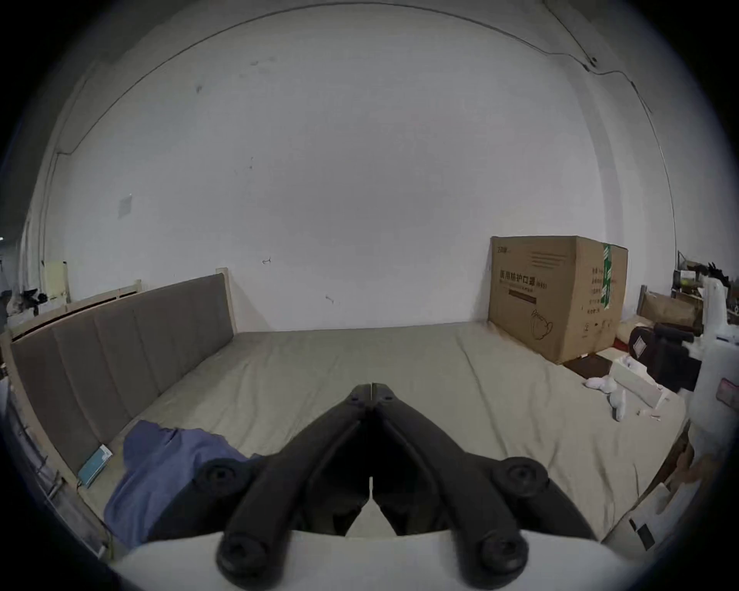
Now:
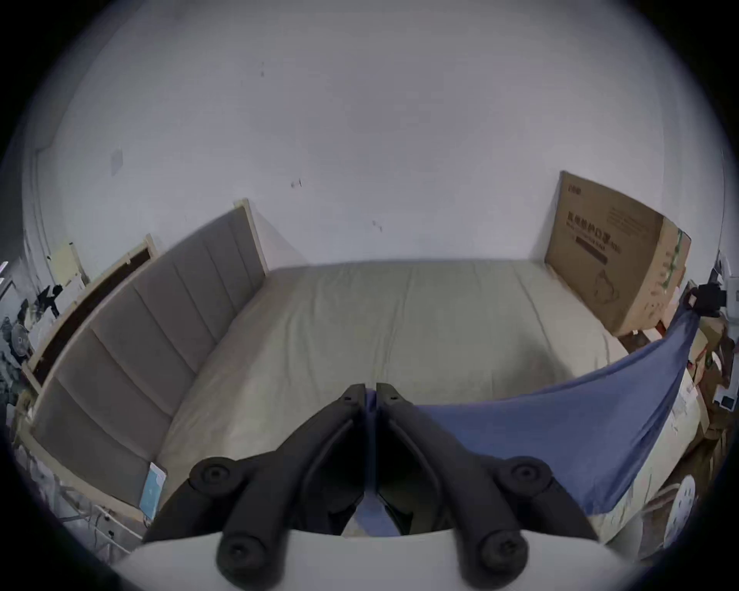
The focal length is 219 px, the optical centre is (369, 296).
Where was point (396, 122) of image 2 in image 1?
[345, 213]
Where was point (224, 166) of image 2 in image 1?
[212, 236]
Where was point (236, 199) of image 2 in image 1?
[217, 267]
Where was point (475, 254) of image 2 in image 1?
[417, 321]
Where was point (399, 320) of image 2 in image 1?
[337, 369]
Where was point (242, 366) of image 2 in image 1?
[200, 393]
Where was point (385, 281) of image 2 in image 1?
[332, 343]
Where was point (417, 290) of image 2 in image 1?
[358, 349]
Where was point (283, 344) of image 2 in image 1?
[237, 382]
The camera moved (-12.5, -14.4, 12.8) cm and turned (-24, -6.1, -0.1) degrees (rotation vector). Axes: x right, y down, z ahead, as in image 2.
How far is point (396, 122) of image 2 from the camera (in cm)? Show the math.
Match in image 1: (345, 213)
Lens distortion: too large to triangulate
Estimated depth ≈ 66.3 cm
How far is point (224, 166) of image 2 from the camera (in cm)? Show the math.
Match in image 1: (212, 236)
Lens distortion: too large to triangulate
Estimated depth ≈ 76.0 cm
